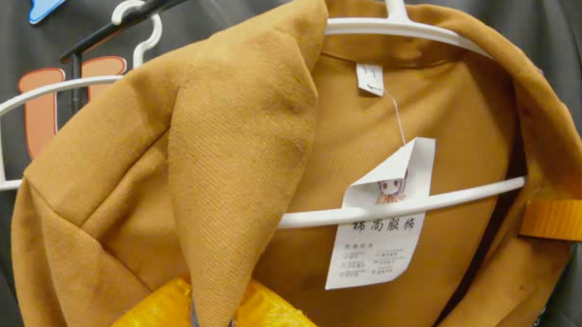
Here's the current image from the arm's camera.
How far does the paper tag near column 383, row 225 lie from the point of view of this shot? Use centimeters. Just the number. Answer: 15.7
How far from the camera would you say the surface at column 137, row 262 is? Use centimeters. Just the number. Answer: 11.8
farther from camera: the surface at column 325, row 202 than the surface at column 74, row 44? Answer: nope
